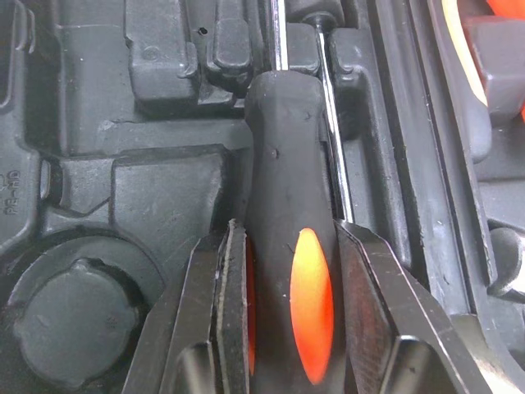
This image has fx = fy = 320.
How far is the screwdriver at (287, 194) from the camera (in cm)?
8.5
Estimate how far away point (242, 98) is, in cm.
12.0
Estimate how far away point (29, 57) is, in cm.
10.9
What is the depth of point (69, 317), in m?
0.09
